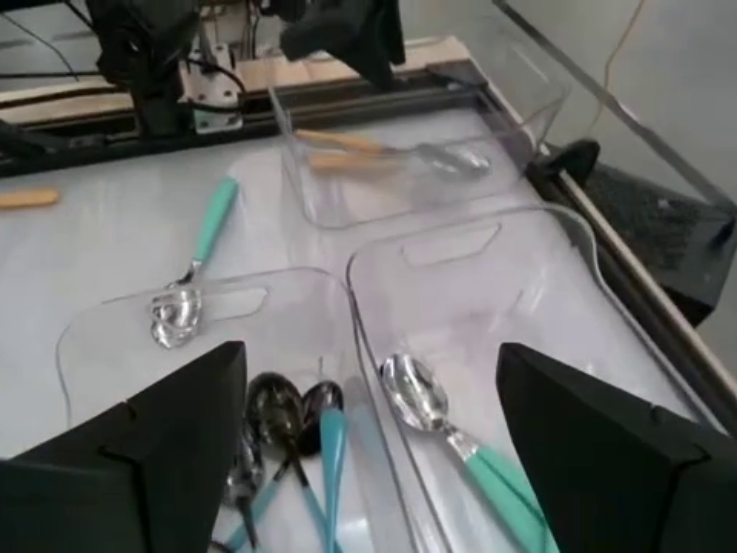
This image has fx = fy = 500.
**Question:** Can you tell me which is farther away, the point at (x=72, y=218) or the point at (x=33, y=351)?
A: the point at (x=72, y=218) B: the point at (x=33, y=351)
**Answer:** A

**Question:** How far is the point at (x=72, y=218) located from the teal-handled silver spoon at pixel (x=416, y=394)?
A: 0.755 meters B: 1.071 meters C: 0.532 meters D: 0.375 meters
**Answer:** D

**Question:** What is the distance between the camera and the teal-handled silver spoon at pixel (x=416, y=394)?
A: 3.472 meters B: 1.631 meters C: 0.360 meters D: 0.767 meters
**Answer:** C

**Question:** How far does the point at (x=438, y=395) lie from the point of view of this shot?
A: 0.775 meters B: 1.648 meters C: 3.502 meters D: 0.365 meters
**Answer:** D

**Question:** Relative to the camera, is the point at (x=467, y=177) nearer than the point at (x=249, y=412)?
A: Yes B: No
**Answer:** B

